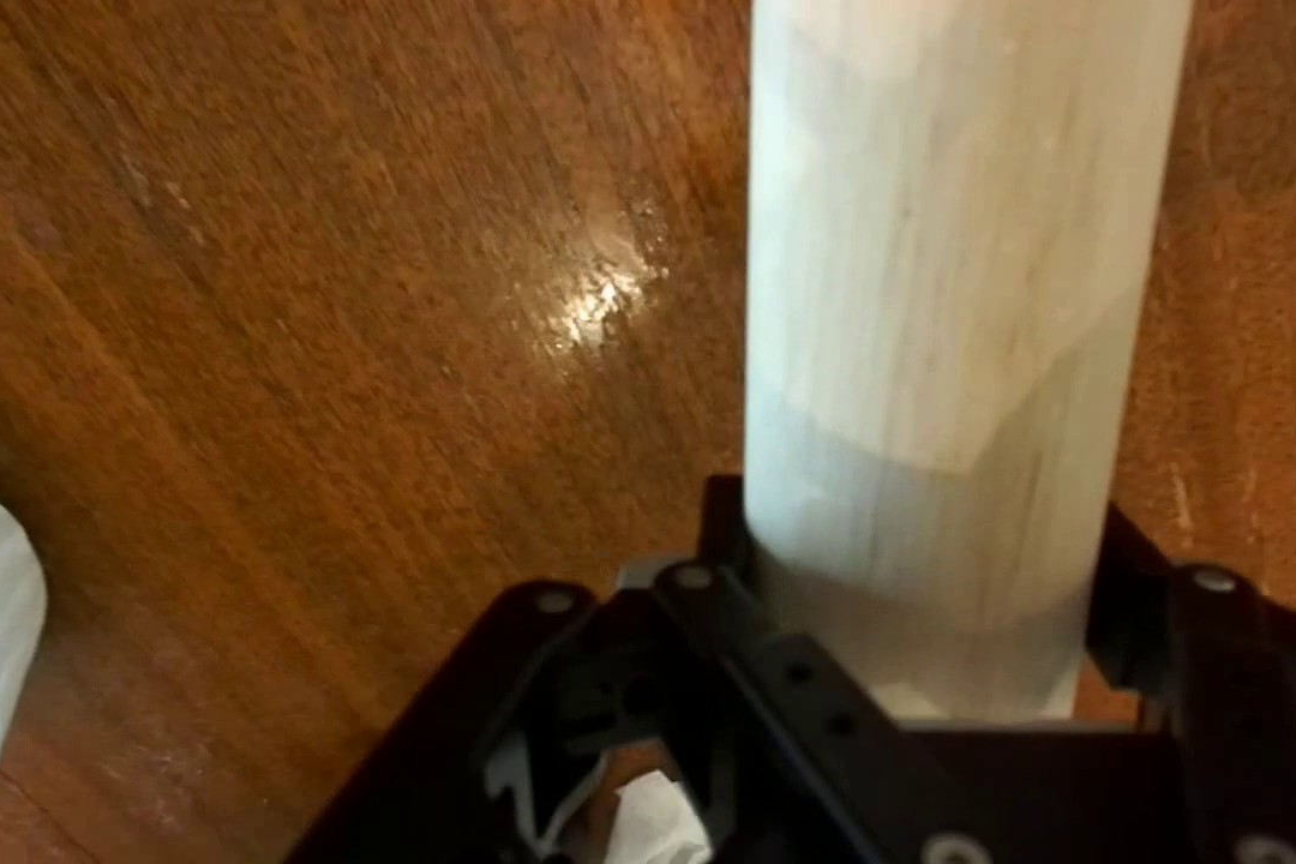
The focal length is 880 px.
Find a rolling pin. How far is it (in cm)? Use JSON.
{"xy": [961, 118], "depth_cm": 10.8}
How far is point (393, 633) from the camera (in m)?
0.31
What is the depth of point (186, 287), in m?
0.26
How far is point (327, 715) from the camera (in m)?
0.33
